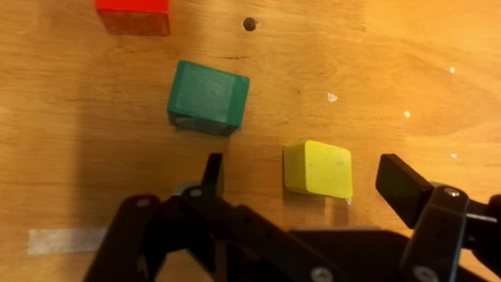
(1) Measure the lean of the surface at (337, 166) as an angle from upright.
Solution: 85°.
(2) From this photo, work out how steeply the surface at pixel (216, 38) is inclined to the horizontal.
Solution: 0°.
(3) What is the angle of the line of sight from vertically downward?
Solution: 14°.
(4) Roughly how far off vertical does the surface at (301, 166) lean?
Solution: 8°.
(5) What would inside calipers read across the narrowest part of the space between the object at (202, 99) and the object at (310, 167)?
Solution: 3.8 centimeters.
